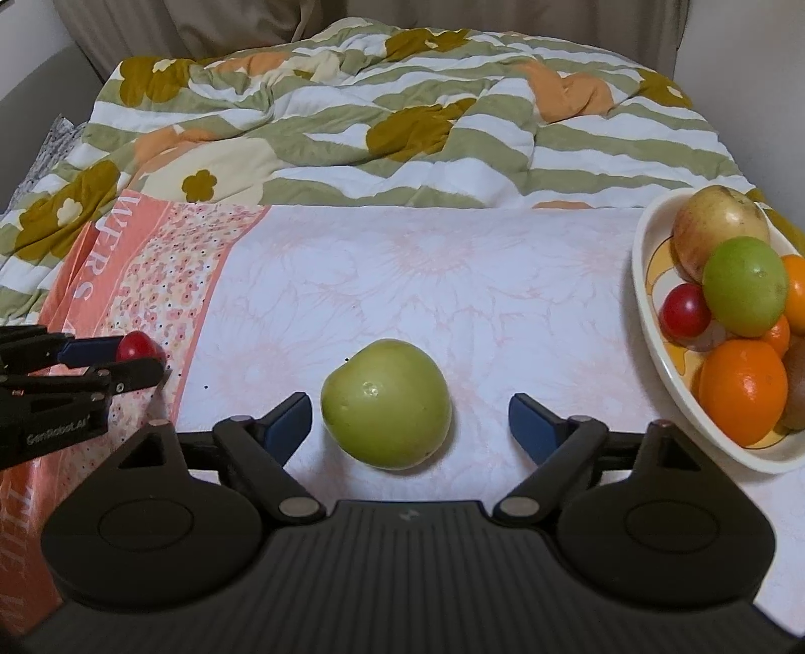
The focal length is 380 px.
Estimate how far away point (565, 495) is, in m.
0.06
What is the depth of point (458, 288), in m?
0.21
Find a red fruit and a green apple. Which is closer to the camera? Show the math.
Red fruit: at (686, 316), depth ≈ 16.5 cm
Green apple: at (387, 409), depth ≈ 13.8 cm
Comparison: 13.8 < 16.5
Closer to the camera: green apple
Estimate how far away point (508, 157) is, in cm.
50.5
